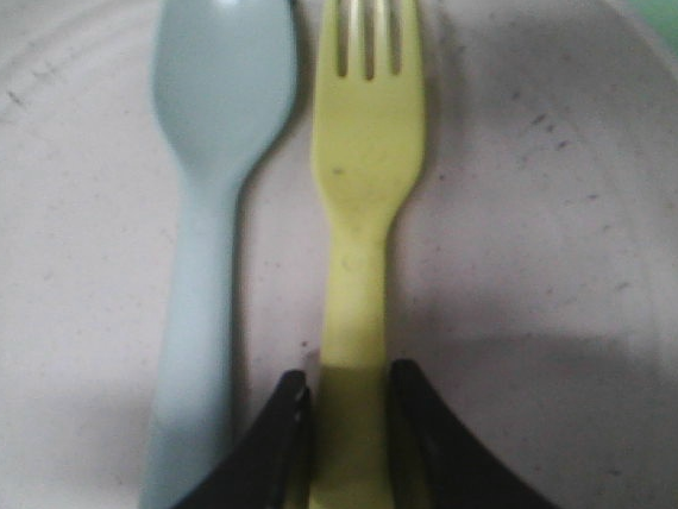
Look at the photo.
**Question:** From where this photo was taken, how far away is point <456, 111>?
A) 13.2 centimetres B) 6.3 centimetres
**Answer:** A

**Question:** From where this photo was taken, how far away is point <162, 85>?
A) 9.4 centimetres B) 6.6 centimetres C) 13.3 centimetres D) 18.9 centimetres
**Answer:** C

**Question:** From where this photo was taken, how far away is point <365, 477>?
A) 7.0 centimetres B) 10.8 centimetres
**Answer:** B

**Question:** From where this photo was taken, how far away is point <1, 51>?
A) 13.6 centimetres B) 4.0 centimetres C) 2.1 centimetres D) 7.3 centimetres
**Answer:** A

